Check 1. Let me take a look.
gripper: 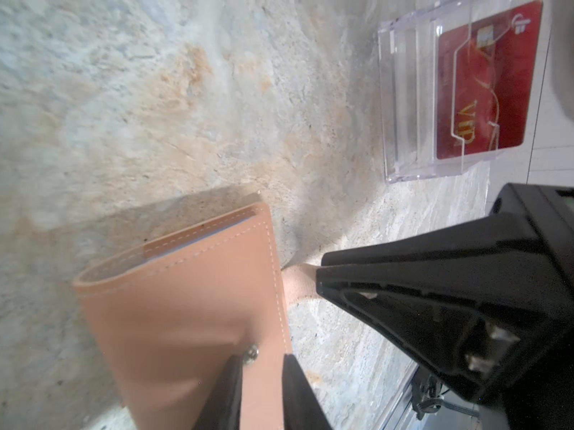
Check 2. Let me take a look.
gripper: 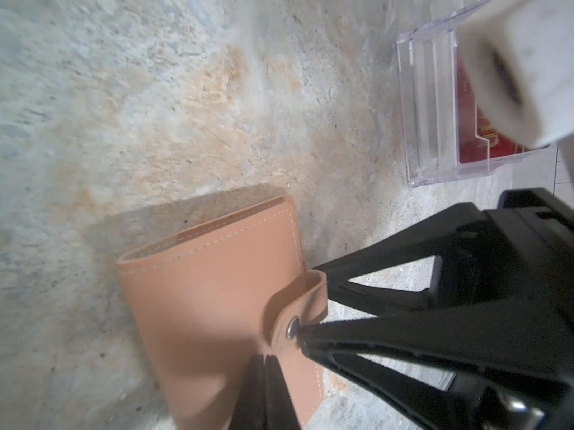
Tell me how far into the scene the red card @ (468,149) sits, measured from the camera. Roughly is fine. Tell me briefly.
Its depth is about 20 centimetres.
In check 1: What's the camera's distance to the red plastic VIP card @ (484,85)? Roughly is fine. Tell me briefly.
The camera is 19 centimetres from the red plastic VIP card @ (484,85).
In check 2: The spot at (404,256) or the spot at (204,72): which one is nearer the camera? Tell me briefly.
Closer: the spot at (204,72)
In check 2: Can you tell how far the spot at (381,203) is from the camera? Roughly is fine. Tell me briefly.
Roughly 18 centimetres from the viewpoint.
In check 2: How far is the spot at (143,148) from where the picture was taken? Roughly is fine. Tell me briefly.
Close to 8 centimetres.
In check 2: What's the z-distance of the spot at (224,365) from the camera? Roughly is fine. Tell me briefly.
Around 9 centimetres.
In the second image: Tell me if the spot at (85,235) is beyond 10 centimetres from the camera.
no
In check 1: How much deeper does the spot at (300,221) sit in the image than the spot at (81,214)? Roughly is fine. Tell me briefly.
Roughly 7 centimetres farther from the camera.
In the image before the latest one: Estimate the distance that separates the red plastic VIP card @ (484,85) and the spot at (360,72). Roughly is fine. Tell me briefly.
It comes to 9 centimetres.
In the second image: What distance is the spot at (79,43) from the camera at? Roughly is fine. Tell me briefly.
Roughly 6 centimetres.
